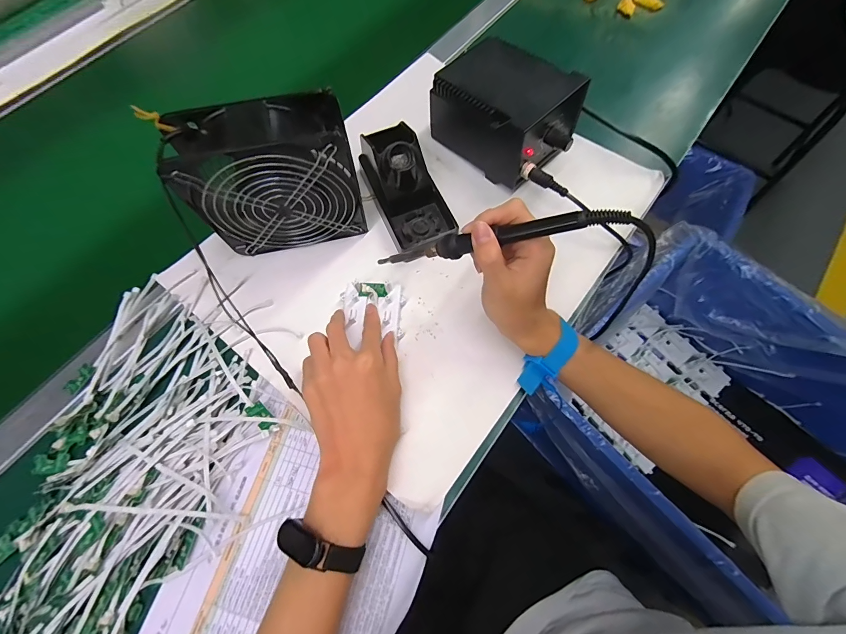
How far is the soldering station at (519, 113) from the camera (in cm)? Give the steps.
Edges: (432, 83), (572, 143)
Physical size across the line of sight ≈ 18.4 cm
Apparent size = √((572 - 432)² + (143 - 83)²) = 152 px
Focal length ≈ 360 px
Depth = focal length · physical size / apparent size = 360 · 18.4 / 152 = 43.6 cm
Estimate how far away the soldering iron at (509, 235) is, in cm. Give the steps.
Edges: (379, 260), (639, 219)
Physical size across the line of sight ≈ 21.6 cm
Apparent size = √((639 - 379)² + (260 - 219)²) = 263 px
Depth = focal length · physical size / apparent size = 360 · 21.6 / 263 = 29.6 cm
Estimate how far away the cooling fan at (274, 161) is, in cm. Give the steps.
Edges: (160, 177), (349, 144)
Physical size across the line of sight ≈ 19.1 cm
Apparent size = √((349 - 160)² + (177 - 144)²) = 192 px
Depth = focal length · physical size / apparent size = 360 · 19.1 / 192 = 35.8 cm
